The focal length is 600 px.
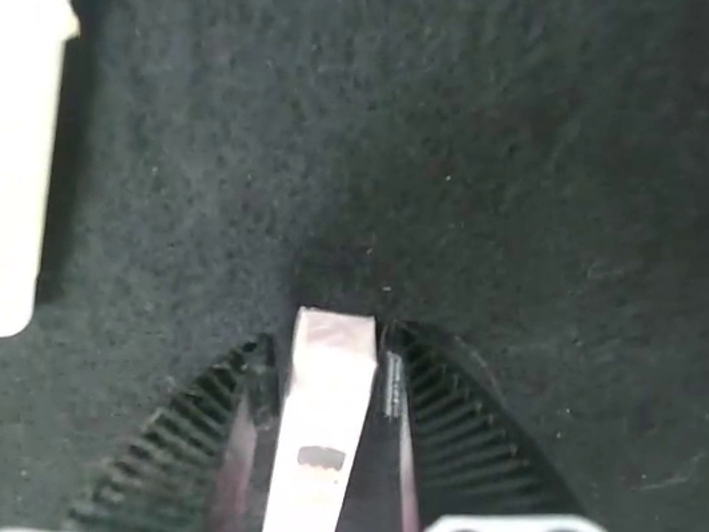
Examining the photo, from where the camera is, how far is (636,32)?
0.09 metres

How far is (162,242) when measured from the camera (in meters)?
0.11

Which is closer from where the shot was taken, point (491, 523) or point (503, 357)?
point (491, 523)

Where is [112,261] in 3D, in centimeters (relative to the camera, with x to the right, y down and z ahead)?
(-4.7, -0.1, 11.7)

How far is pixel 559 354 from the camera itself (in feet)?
0.41

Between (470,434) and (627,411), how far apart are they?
50 millimetres

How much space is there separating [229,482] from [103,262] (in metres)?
0.05

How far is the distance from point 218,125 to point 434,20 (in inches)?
1.53

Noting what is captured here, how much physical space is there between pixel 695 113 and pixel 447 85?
40 mm

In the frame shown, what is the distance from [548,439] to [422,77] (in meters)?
0.09

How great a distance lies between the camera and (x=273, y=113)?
0.333ft

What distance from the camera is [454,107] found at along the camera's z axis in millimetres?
100

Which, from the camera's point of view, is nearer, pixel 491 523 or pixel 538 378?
pixel 491 523

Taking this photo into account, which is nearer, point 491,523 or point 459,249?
point 491,523

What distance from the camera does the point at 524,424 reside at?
134 millimetres

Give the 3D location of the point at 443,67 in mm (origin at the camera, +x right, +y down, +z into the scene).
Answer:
(14, -32, 97)

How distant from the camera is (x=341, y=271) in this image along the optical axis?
0.382 ft

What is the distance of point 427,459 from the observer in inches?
3.73

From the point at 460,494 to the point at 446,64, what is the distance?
0.215ft

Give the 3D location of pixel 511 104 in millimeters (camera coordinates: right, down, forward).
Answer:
(25, -26, 100)

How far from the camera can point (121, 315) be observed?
0.12 m
